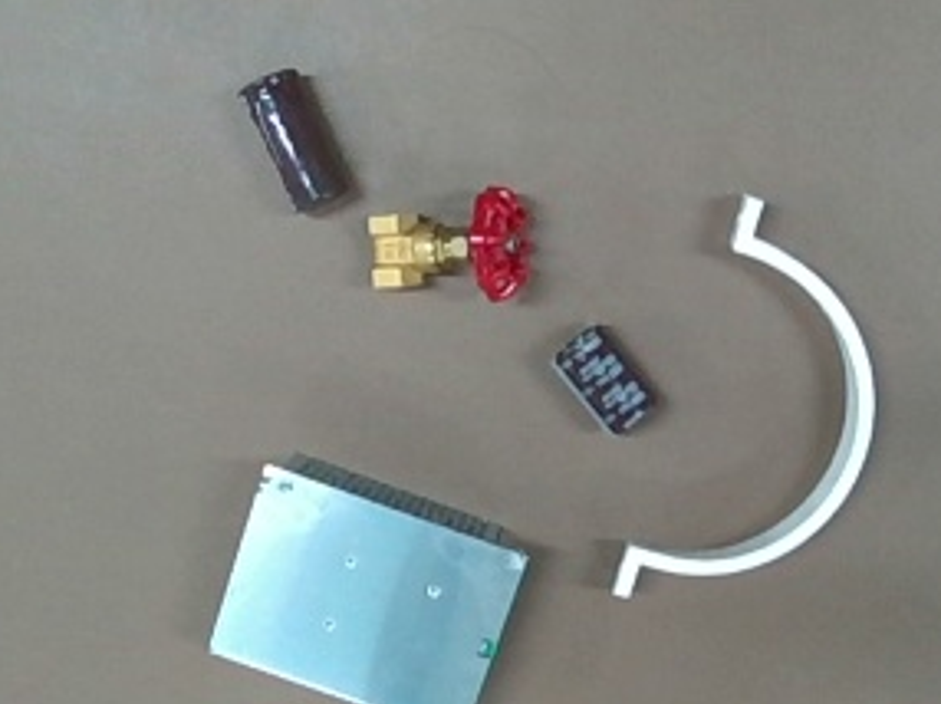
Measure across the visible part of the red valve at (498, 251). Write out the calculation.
Physical size ≈ 5.1 cm
Endpoints: (498, 185), (498, 301)
Apparent size = 301 − 185 = 116 px
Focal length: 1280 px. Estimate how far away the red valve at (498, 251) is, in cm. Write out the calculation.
Distance = focal length × physical size ÷ apparent size = 1280 × 5.1 ÷ 116 = 56.3 cm
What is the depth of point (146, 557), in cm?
64.1
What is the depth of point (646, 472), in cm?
62.3
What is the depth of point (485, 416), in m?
0.622
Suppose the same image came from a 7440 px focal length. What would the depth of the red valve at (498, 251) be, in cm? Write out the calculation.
Distance = focal length × physical size ÷ apparent size = 7440 × 5.1 ÷ 116 = 327.1 cm
